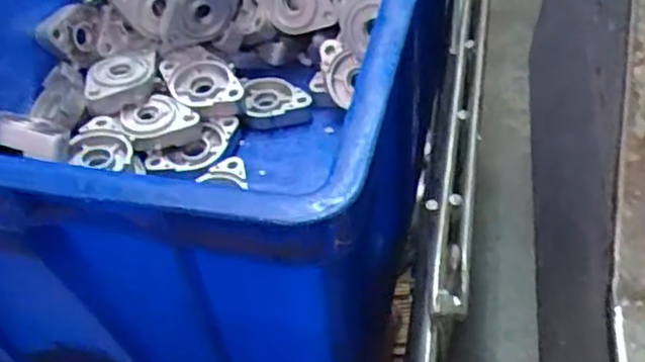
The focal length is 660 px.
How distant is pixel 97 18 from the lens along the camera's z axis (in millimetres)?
688

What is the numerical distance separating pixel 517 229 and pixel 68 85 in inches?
35.28

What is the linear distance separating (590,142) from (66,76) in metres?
0.520

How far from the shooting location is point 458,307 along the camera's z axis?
0.248 meters

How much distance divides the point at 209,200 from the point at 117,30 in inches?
19.03

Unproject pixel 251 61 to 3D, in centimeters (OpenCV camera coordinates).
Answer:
(-8.0, -13.5, 74.7)

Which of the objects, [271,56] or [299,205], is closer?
[299,205]

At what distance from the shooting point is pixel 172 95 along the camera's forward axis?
2.225 feet

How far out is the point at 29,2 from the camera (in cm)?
69.6

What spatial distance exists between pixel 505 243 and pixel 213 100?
779 millimetres

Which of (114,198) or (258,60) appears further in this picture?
(258,60)

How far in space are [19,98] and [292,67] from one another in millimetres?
294

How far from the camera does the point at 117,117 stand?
2.123 feet

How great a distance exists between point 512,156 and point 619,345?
1110mm

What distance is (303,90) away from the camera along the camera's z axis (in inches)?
27.71

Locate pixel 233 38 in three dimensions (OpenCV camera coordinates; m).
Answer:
(-0.098, -0.156, 0.728)

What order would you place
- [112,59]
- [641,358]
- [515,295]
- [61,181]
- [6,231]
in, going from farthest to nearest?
[515,295]
[112,59]
[6,231]
[61,181]
[641,358]

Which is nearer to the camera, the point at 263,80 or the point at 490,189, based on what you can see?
the point at 263,80

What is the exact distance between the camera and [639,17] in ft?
0.929

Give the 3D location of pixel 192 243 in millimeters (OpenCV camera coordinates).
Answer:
(-59, 28, 302)

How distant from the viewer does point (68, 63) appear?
0.665m

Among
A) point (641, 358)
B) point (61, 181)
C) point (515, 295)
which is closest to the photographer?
point (641, 358)

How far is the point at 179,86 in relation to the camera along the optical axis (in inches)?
27.24
